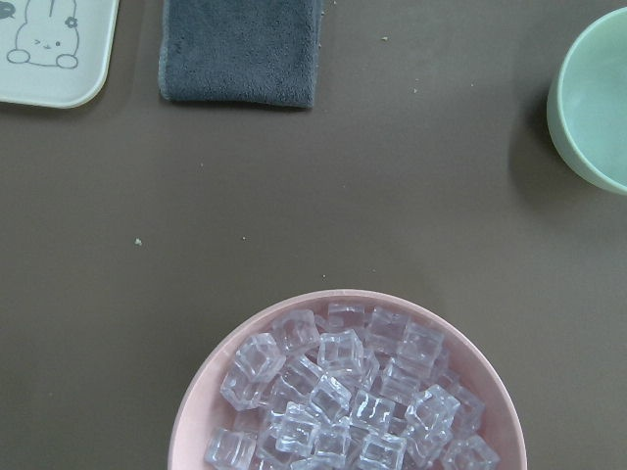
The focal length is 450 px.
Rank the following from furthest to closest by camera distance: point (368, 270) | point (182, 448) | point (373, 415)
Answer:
point (368, 270), point (373, 415), point (182, 448)

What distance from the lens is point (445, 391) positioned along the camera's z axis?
277 millimetres

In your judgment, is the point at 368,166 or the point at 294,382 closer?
the point at 294,382

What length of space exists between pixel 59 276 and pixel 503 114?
1.240ft

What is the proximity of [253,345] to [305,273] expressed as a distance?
91mm

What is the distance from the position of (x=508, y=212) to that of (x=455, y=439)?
177 mm

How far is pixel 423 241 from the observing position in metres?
0.36

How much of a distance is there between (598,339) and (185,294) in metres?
0.32

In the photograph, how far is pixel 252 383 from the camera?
0.29 metres

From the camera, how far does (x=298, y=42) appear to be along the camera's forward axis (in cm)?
36.0

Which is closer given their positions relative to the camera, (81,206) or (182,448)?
(182,448)

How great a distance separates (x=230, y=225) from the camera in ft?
1.19

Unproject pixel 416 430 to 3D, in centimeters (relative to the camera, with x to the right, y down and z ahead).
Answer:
(6.3, 12.2, 28.1)

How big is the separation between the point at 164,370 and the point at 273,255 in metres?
0.12

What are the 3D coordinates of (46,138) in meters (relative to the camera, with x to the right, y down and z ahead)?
(-0.219, -0.078, 0.369)

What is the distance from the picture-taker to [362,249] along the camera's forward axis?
359mm

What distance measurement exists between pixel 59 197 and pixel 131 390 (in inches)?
6.49

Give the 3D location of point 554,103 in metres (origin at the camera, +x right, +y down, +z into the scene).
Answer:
(0.165, -0.090, 0.312)

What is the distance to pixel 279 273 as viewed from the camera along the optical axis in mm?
358

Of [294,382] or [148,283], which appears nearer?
[294,382]

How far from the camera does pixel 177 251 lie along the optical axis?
0.36 m

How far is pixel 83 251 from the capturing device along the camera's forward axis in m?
0.36

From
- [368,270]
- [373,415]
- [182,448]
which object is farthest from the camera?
[368,270]
